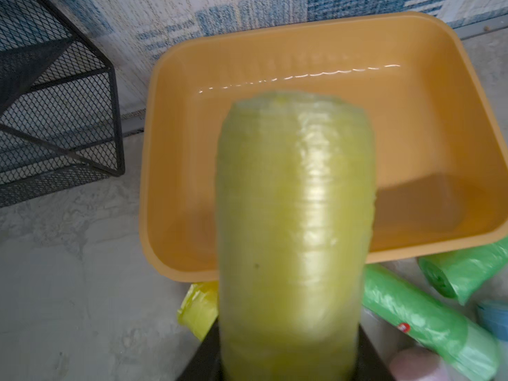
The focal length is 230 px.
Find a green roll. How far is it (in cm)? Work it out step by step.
Position in the image: (432, 323)
Edges: (416, 340), (441, 304)
Apparent size = √((441 − 416)² + (340 − 304)²) = 44 px
Real size ≈ 3.8 cm
Distance = focal length × real size / apparent size = 230 × 3.8 / 44 = 19.9 cm
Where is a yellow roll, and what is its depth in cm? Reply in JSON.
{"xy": [295, 158], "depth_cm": 5.1}
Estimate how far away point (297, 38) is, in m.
0.269
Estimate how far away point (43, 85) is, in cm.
23.8
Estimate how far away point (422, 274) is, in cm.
24.9
